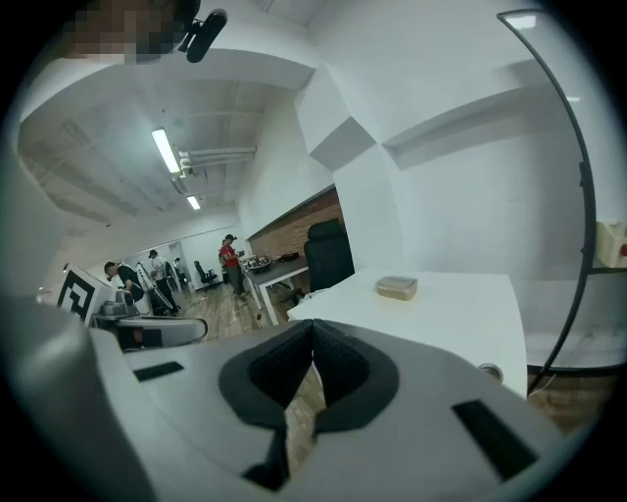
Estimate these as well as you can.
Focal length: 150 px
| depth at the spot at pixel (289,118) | 1.29 m |
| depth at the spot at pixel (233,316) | 2.30 m |
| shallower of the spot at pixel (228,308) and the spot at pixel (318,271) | The spot at pixel (318,271) |
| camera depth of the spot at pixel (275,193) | 1.99 m |
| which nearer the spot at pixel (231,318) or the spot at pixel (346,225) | The spot at pixel (346,225) |
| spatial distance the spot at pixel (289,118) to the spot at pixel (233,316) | 3.03 m |
